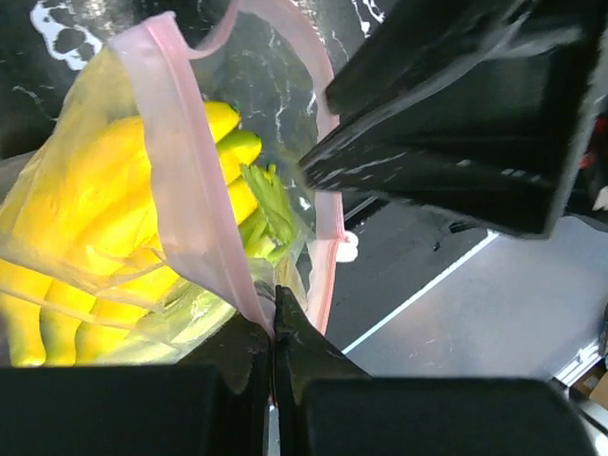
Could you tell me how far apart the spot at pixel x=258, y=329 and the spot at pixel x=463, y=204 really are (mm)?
about 78 mm
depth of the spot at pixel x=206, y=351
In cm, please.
about 9.0 cm
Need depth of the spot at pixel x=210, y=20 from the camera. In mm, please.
about 269 mm
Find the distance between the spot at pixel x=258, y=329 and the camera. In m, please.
about 0.105 m
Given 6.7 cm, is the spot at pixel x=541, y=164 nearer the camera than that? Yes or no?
no
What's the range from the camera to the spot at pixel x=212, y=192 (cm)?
about 11.7 cm
